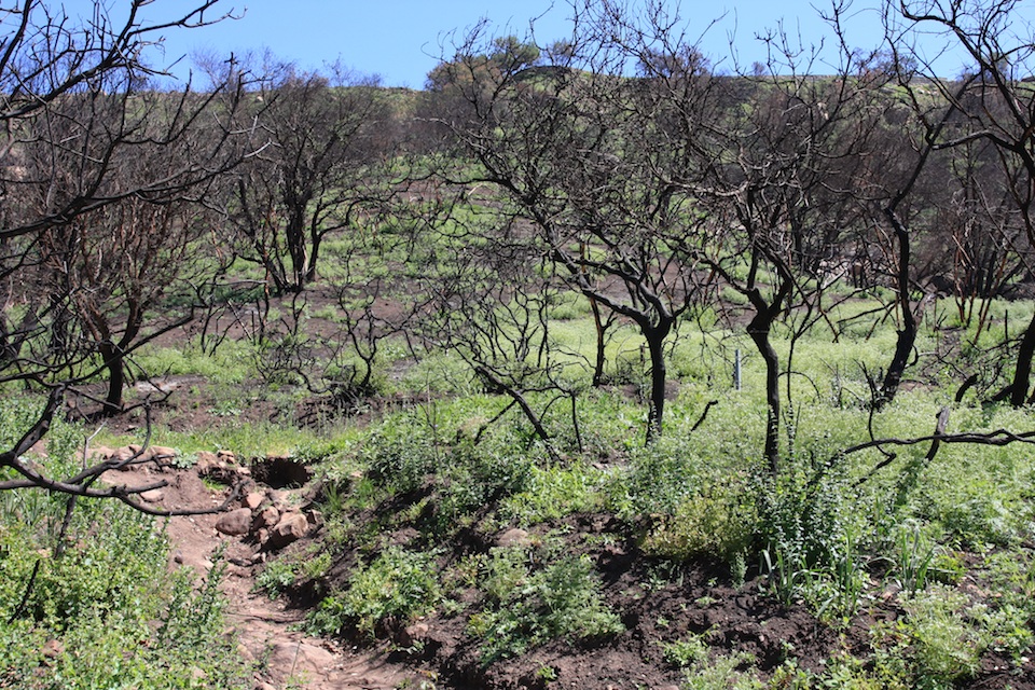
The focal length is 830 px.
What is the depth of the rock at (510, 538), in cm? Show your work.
Edges: (495, 542), (529, 540)
Actual span ≈ 24.2 cm
Apparent span = sqrt((529 - 495)^2 + (542 - 540)^2) = 34 px
Distance from the camera = focal length * actual span / apparent span = 830 * 24.2 / 34 = 590.8 cm
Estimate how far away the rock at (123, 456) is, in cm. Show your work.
Edges: (110, 459), (140, 446)
Actual span ≈ 29.4 cm
Apparent span = sqrt((140 - 110)^2 + (459 - 446)^2) = 33 px
Distance from the camera = focal length * actual span / apparent span = 830 * 29.4 / 33 = 739.5 cm
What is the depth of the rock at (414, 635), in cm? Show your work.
Edges: (396, 642), (429, 626)
Actual span ≈ 23.2 cm
Apparent span = sqrt((429 - 396)^2 + (642 - 626)^2) = 37 px
Distance from the camera = focal length * actual span / apparent span = 830 * 23.2 / 37 = 520.4 cm
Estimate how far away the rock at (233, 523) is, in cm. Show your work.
Edges: (216, 522), (252, 522)
Actual span ≈ 32.1 cm
Apparent span = 252 - 216 = 36 px
Distance from the camera = focal length * actual span / apparent span = 830 * 32.1 / 36 = 740.1 cm
